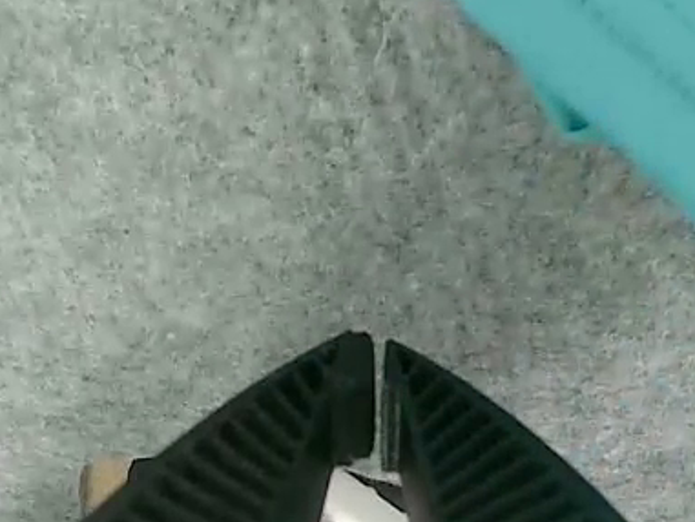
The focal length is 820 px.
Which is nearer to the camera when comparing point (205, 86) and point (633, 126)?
point (633, 126)

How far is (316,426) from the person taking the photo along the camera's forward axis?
11.5cm

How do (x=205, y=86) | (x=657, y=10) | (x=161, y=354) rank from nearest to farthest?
1. (x=657, y=10)
2. (x=205, y=86)
3. (x=161, y=354)

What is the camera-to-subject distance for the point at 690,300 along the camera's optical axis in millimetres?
198

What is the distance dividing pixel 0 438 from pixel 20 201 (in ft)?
0.305

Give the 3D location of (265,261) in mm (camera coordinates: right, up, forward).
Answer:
(-21, 0, 213)

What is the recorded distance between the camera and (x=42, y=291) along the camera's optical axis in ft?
0.760

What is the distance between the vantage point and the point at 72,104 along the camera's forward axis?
0.644ft

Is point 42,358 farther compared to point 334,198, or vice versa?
point 42,358

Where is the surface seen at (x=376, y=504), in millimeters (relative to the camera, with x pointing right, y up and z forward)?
(9, -74, 254)

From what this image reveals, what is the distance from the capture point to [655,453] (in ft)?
0.748

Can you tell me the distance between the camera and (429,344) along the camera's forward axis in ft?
0.723

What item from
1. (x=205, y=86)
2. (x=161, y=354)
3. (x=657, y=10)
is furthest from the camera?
(x=161, y=354)

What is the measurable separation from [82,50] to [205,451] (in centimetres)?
11.5

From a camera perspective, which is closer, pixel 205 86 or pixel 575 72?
pixel 575 72

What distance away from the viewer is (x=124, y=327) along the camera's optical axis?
234mm

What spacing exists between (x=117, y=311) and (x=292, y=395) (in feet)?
0.403

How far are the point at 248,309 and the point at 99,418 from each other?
67mm

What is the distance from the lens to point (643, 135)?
0.346 ft

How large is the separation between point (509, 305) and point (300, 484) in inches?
4.51

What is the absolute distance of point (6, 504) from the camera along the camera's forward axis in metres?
0.293

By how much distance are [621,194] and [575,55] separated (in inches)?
3.58

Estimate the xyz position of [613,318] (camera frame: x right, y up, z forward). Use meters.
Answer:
(0.068, -0.015, 0.205)
